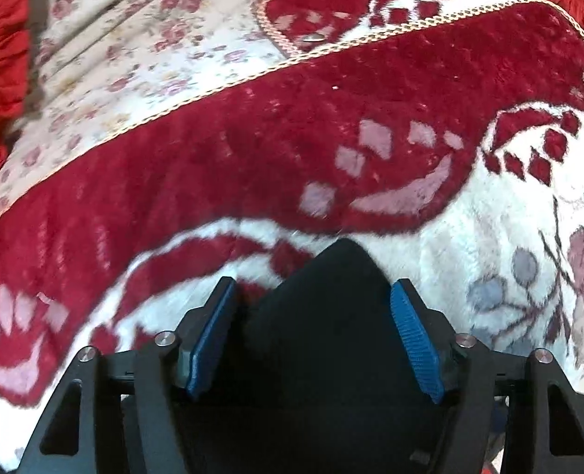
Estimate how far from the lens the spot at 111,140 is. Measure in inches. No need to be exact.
6 inches

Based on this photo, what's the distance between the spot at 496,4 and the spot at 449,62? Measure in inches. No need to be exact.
4 inches

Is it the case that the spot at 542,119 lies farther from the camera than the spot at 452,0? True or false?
False

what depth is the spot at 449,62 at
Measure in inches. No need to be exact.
7 inches

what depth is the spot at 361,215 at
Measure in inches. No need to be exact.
6 inches

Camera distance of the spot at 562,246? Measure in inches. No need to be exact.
6 inches

